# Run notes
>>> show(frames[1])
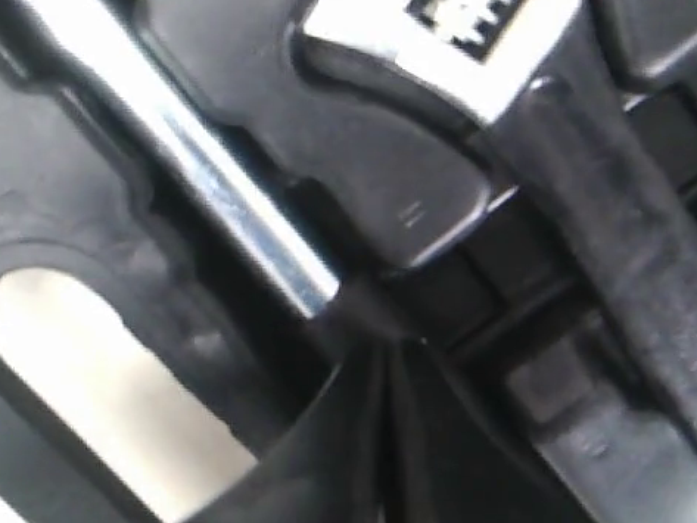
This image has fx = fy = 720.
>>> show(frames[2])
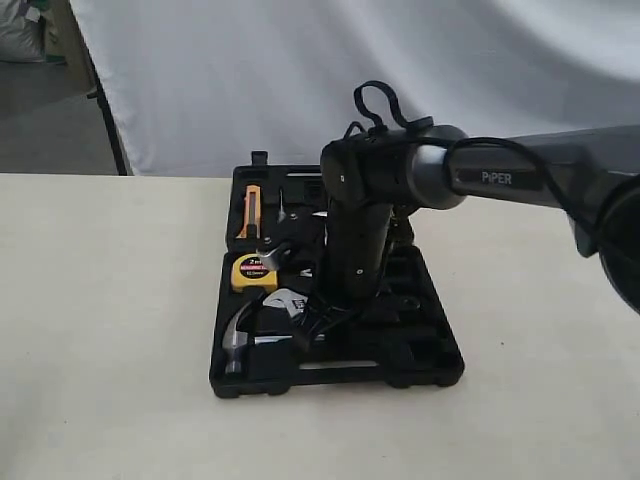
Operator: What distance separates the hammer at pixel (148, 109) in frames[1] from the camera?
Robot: about 9.8 cm
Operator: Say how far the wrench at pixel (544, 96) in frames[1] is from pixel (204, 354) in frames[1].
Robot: about 6.2 cm
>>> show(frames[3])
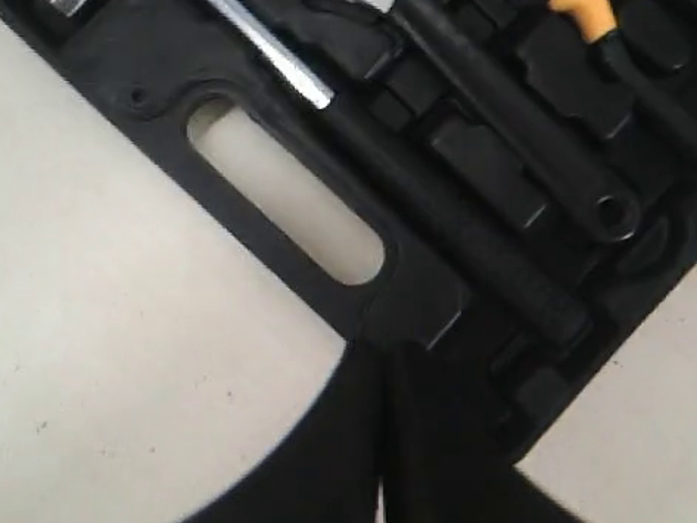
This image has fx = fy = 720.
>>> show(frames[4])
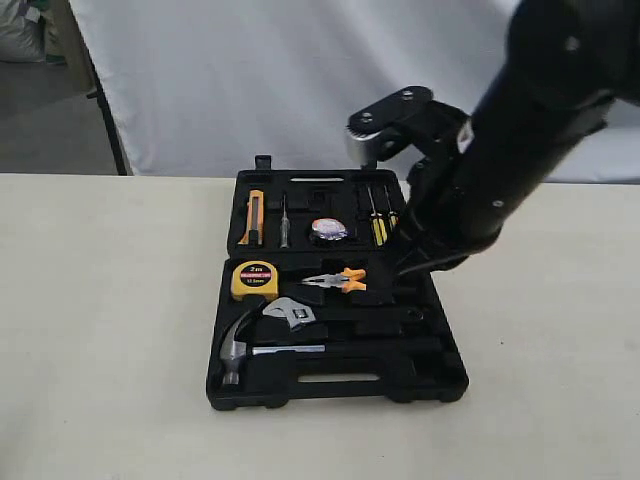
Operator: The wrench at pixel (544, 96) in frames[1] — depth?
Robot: about 10.2 cm
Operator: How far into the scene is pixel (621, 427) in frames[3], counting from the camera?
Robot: about 30.6 cm
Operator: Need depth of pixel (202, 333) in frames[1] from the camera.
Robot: about 10.9 cm
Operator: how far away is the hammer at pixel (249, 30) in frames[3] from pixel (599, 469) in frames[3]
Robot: about 22.6 cm
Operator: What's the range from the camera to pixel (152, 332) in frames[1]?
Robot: about 10.8 cm
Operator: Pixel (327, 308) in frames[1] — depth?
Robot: about 10.9 cm
